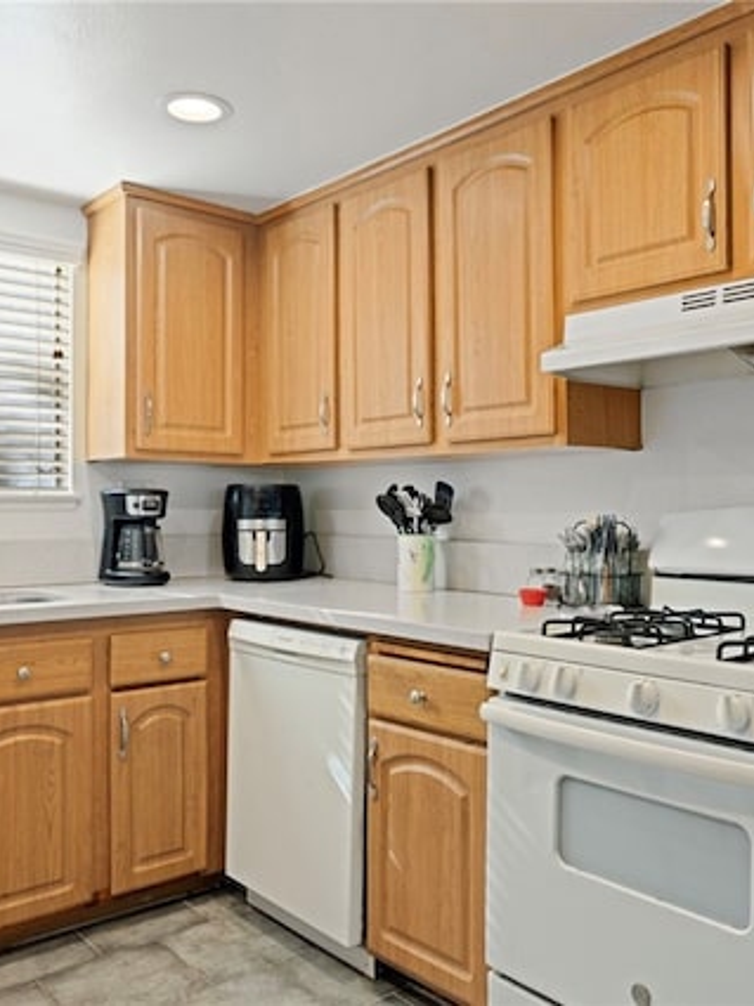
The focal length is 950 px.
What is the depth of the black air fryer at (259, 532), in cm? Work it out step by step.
Edges: (264, 483), (264, 581)
Real size ≈ 32.9 cm
Apparent size = 581 − 483 = 98 px
Distance from the camera = focal length × real size / apparent size = 950 × 32.9 / 98 = 318.9 cm
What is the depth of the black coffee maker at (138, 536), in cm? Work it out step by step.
Edges: (134, 488), (134, 585)
Real size ≈ 31.0 cm
Apparent size = 585 − 488 = 97 px
Distance from the camera = focal length × real size / apparent size = 950 × 31.0 / 97 = 303.6 cm
